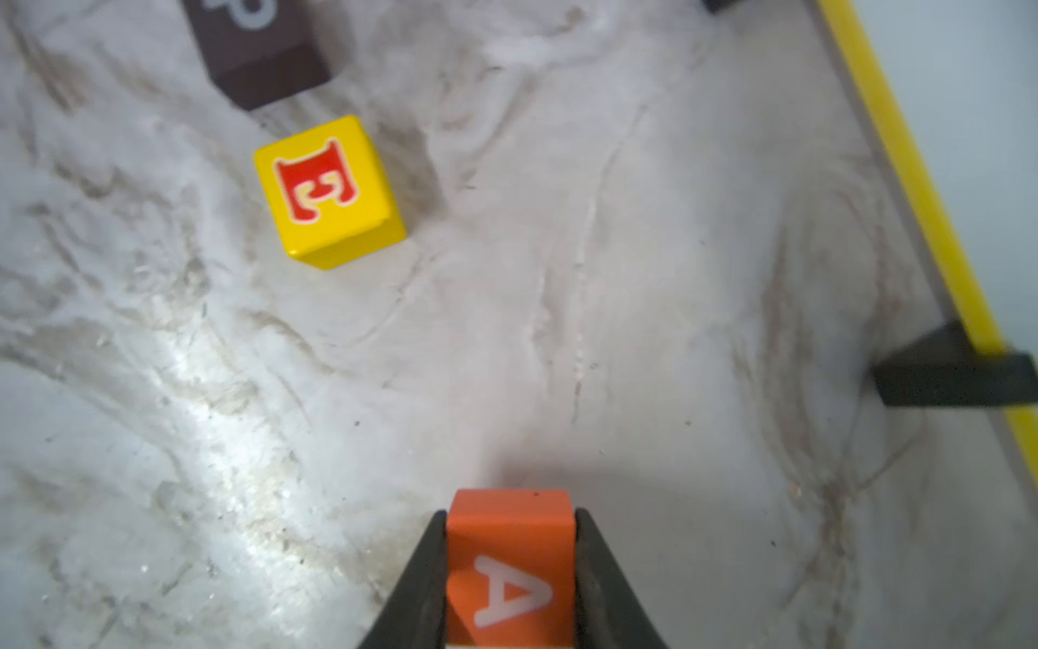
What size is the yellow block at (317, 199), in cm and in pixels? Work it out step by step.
Actual size ≈ 3.0 cm
Edge pixels: (273, 216), (385, 175)
Size in the image = √((385 − 273)² + (216 − 175)²) = 119 px
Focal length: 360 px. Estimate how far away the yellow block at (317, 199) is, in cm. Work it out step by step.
Depth = focal length × actual size / size in the image = 360 × 3.0 / 119 = 9.1 cm
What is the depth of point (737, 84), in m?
0.124
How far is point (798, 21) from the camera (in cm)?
12.7
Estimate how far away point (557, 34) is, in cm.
12.1
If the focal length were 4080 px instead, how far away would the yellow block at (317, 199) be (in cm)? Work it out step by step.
Depth = focal length × actual size / size in the image = 4080 × 3.0 / 119 = 102.9 cm
